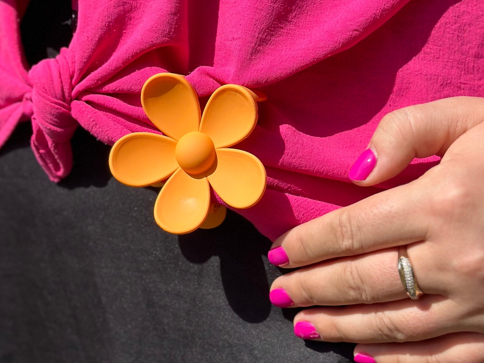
Not the pixel distance, the real one: how far is the silver ring @ (408, 275) from the orange flower hair clip @ (192, 153) in centimetres?
That's roughly 9.8 cm.
How long would a straight line from the point at (354, 264) to the point at (95, 202) be in centimetres?
Estimated: 12.3 cm.
What's the camera's distance to the orange flower hair clip in centimetres?
It's 34.8 cm away.
